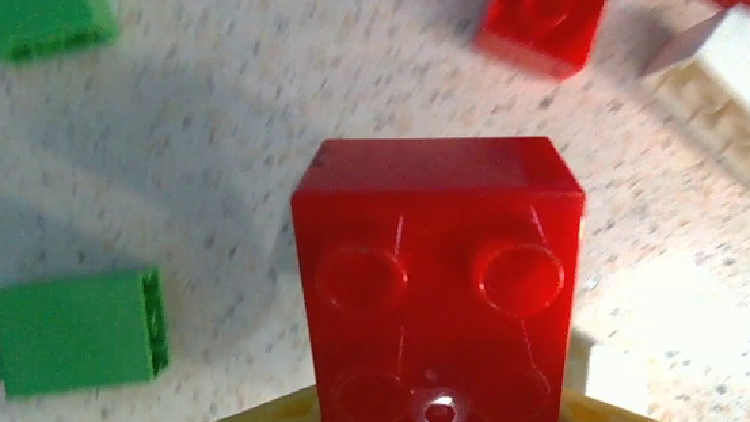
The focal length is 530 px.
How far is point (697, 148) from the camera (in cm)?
18.3
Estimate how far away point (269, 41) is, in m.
0.16
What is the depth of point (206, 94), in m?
0.16
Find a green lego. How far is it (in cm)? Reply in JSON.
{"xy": [82, 331], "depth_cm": 14.4}
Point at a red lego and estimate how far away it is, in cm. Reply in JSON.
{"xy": [436, 331], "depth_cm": 6.2}
